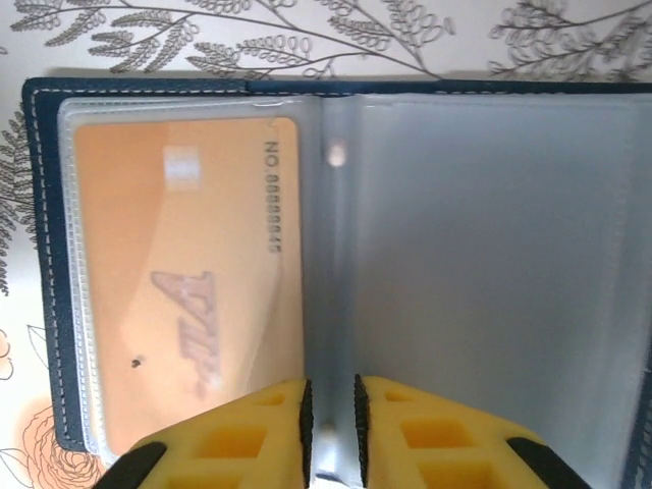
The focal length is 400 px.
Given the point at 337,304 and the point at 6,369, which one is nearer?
the point at 337,304

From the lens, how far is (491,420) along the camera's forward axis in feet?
0.22

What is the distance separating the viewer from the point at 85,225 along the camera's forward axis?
98 mm

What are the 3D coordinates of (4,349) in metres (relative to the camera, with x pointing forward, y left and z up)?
(0.120, 0.099, -0.032)

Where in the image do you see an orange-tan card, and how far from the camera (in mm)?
(183, 276), 96 mm

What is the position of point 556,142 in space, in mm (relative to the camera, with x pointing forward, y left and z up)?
(88, -51, 23)

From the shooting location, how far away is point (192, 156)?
91 mm

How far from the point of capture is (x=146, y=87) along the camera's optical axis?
99 mm

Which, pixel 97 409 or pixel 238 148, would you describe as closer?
pixel 238 148

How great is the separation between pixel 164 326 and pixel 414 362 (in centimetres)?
6.3

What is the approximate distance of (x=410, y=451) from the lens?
0.06 m

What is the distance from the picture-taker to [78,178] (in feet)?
0.32

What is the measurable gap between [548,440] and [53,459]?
0.15 meters

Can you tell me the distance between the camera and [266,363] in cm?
9.6

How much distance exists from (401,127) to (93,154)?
0.242ft

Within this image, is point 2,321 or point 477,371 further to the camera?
point 2,321

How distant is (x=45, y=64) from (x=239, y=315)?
8.4cm

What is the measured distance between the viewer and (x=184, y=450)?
0.198 ft
